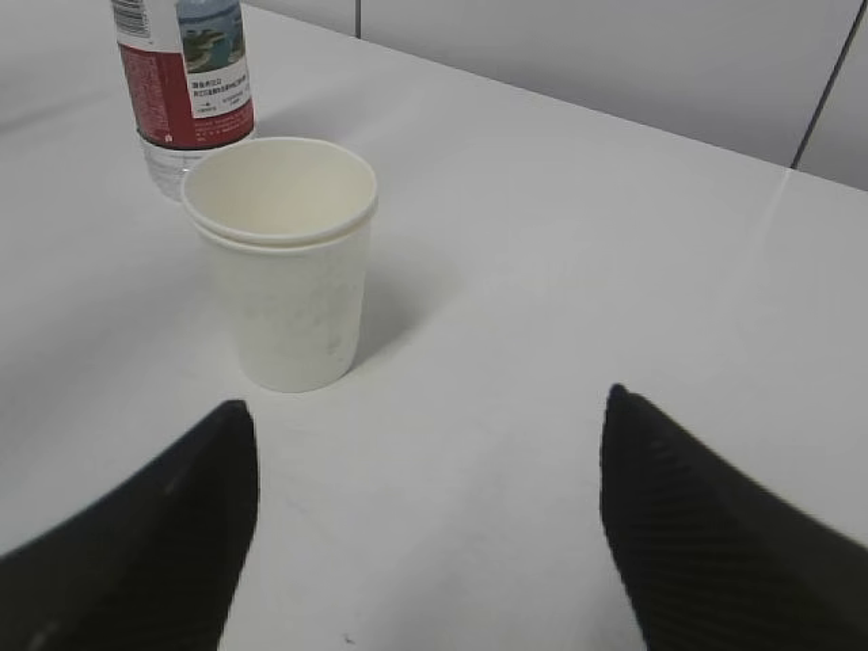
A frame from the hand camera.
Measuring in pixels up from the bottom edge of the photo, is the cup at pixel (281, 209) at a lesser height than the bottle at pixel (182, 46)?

Yes.

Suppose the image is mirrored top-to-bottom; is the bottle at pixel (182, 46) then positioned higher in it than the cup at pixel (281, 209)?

No.

